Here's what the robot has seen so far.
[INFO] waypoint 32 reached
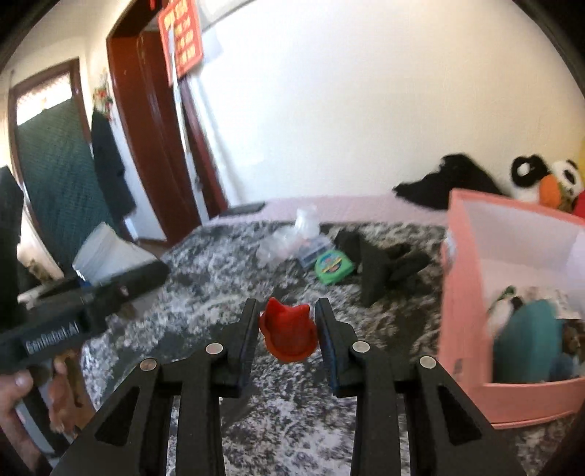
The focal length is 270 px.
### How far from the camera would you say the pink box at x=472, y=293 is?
approximately 0.152 metres

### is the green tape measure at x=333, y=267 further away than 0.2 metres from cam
yes

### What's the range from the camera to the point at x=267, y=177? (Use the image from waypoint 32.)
approximately 0.872 metres

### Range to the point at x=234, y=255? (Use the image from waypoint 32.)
approximately 0.505 metres

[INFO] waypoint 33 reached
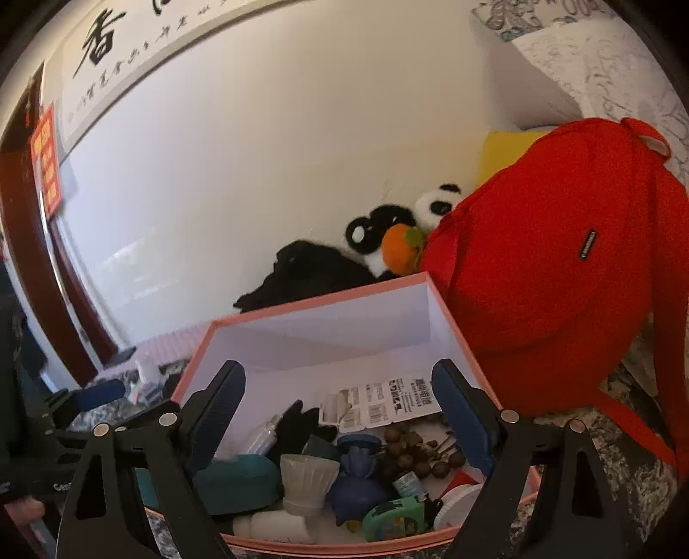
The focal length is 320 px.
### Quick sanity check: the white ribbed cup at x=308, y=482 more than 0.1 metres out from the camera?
yes

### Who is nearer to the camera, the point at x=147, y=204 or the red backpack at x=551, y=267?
the red backpack at x=551, y=267

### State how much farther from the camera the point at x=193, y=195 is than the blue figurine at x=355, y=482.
approximately 0.411 metres

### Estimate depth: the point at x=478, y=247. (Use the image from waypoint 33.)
approximately 0.305 metres

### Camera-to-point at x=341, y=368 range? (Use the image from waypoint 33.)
approximately 0.408 metres

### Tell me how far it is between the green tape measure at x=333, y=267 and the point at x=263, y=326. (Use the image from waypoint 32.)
approximately 0.285 metres

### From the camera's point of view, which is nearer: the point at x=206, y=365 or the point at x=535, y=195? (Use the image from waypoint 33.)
the point at x=535, y=195

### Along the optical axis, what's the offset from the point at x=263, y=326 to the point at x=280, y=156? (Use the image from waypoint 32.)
approximately 0.695 metres

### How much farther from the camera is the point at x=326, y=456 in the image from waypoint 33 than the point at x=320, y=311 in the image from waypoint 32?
0.174 metres

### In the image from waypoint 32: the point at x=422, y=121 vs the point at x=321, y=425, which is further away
the point at x=422, y=121

